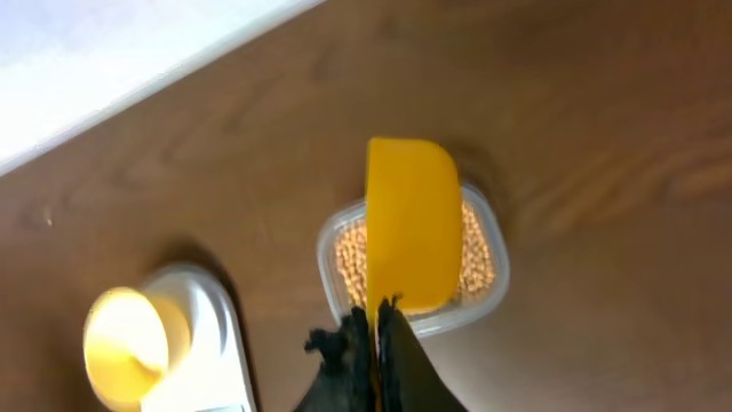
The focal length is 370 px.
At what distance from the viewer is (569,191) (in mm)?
354

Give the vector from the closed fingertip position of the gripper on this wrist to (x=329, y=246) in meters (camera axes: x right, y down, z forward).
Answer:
(-0.030, 0.005, 0.255)

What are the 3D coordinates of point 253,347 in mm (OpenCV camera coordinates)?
(-129, 170, 437)

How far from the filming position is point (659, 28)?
1.132ft

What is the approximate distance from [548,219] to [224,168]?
0.379 m

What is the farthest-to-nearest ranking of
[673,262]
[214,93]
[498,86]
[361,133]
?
1. [214,93]
2. [361,133]
3. [498,86]
4. [673,262]

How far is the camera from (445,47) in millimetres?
404

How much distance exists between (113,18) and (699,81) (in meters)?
0.584

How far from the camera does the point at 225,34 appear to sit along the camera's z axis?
46.4cm

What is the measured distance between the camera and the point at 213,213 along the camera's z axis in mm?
472

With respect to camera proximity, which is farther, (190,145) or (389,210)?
(190,145)

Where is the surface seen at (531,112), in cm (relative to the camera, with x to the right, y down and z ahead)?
(17.0, -9.2, 37.1)

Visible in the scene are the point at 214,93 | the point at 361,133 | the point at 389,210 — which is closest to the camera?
the point at 389,210

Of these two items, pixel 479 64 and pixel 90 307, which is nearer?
pixel 479 64

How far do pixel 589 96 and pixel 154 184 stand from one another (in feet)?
1.747

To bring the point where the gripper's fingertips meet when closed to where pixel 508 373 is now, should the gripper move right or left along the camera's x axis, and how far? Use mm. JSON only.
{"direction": "right", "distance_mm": 140}

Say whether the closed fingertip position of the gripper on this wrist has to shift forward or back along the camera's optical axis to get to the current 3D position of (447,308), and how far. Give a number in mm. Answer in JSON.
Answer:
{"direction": "forward", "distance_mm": 226}

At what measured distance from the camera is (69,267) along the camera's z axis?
1.774 ft

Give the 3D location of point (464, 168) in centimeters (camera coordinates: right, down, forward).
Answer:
(10.6, -3.6, 38.5)

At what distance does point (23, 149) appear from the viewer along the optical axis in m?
0.559

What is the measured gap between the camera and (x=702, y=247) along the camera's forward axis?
0.318 metres

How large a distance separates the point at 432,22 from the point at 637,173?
10.12 inches

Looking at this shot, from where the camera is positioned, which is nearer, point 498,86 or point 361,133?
point 498,86

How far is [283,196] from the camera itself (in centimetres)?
44.4

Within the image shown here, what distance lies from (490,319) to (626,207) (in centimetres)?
16.3

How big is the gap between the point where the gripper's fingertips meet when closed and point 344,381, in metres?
0.031

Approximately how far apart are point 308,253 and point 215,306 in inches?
4.72
